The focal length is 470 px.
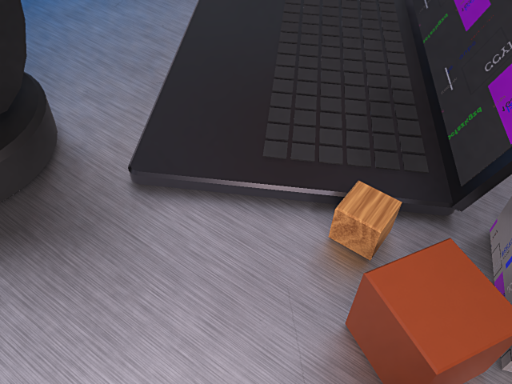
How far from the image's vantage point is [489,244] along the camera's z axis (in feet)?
0.948

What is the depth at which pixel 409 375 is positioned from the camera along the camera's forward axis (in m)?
0.202

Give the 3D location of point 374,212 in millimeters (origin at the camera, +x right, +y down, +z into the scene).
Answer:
(67, 12, 265)

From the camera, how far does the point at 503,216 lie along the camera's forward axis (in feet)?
0.911

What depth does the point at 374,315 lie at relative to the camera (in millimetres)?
215

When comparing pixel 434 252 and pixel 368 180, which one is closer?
pixel 434 252

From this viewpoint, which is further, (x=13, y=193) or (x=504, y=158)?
(x=13, y=193)

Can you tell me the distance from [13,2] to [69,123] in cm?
9.3

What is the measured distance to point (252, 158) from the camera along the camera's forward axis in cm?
31.6

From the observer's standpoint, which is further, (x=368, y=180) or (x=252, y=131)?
(x=252, y=131)

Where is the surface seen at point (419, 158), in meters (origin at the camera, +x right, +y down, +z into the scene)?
(0.112, -0.023, 0.321)

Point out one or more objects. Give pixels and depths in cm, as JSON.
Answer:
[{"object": "cube", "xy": [364, 219], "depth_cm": 26.2}, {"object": "laptop", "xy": [337, 102], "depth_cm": 36.1}]

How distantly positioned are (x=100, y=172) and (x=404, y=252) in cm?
20.5

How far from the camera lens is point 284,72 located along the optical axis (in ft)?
1.266

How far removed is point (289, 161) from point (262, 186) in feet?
0.096

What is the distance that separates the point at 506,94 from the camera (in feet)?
0.939

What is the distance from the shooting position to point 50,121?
1.052 feet

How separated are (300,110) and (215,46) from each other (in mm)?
112
